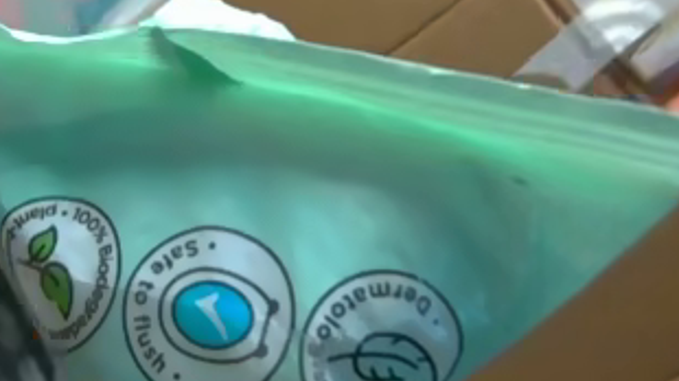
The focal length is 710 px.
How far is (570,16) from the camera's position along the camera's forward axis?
760 millimetres

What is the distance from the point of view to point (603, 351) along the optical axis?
675 mm

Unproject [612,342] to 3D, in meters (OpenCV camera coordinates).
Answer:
(0.230, 0.131, 0.674)

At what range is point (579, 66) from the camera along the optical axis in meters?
0.753

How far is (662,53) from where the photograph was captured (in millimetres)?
751

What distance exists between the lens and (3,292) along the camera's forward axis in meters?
0.355

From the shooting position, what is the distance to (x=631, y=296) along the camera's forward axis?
67.4 centimetres

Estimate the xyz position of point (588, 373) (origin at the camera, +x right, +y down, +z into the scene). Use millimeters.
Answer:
(211, 159, 676)

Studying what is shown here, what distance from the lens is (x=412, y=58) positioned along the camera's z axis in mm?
794

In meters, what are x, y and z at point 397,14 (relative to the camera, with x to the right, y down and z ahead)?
(0.060, -0.195, 0.806)

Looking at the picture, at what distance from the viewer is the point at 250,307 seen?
2.62 inches

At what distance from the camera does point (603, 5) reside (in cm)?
76.2
